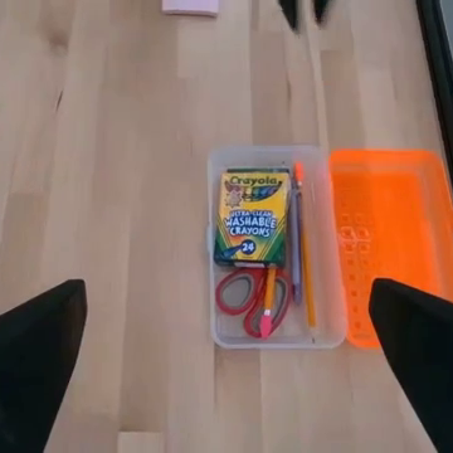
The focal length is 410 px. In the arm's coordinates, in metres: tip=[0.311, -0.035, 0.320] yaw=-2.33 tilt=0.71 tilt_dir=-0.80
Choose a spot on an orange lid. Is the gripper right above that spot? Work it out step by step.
Orange lid: pixel (398, 220)
Spot straight below the gripper: (184, 354)
Offset right in the picture ≈ 0.247 m
Offset up in the picture ≈ 0.148 m
Picture right, in the arm's axes = (cos(yaw), sin(yaw)) = (cos(-2.33), sin(-2.33)) = (-0.688, -0.725)
Picture up, in the arm's axes = (-sin(yaw), cos(yaw)) = (0.725, -0.688)
Move = offset right × picture right + offset up × picture up = 0.247 × (-0.688, -0.725) + 0.148 × (0.725, -0.688) = (-0.063, -0.281) m
Goal = tip + move = (0.311, -0.035) + (-0.063, -0.281) = (0.248, -0.316) m
Length of the move = √((-0.063)² + (-0.281)²) = 0.288 m
Lined up (within 0.02 m)? 0.288 ≥ 0.02, so no
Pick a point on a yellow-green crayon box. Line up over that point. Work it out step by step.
Yellow-green crayon box: pixel (256, 188)
Spot straight below the gripper: (184, 354)
Offset right in the picture ≈ 0.074 m
Offset up in the picture ≈ 0.166 m
Picture right, in the arm's axes = (cos(yaw), sin(yaw)) = (cos(-2.33), sin(-2.33)) = (-0.688, -0.725)
Picture up, in the arm's axes = (-sin(yaw), cos(yaw)) = (0.725, -0.688)
Move = offset right × picture right + offset up × picture up = 0.074 × (-0.688, -0.725) + 0.166 × (0.725, -0.688) = (0.069, -0.168) m
Goal = tip + move = (0.311, -0.035) + (0.069, -0.168) = (0.380, -0.203) m
Length of the move = √(0.069² + (-0.168)²) = 0.182 m
Lined up to begin with (within 0.02 m)? 0.182 ≥ 0.02, so no
